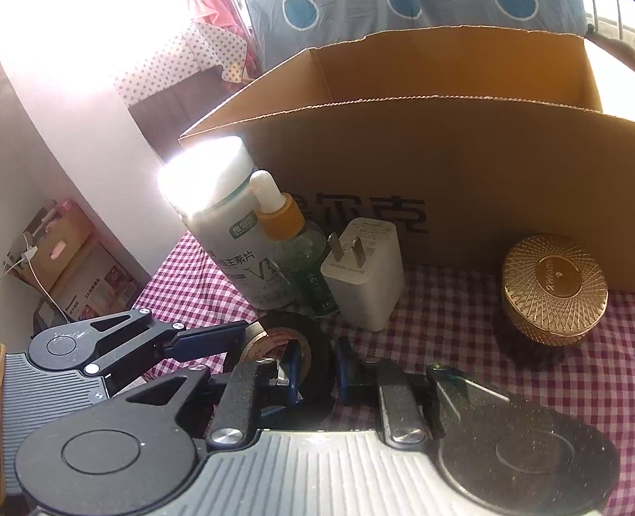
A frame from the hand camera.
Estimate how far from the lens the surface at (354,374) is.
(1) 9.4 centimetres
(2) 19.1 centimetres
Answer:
1
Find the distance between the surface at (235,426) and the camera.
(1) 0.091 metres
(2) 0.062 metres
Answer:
2
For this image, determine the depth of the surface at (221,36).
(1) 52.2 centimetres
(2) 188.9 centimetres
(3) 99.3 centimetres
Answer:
3
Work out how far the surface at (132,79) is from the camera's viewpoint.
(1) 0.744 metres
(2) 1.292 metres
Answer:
1
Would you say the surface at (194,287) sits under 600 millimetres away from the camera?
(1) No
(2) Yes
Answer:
2
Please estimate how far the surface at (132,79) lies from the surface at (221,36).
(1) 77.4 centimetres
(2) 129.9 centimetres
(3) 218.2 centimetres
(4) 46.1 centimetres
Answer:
4
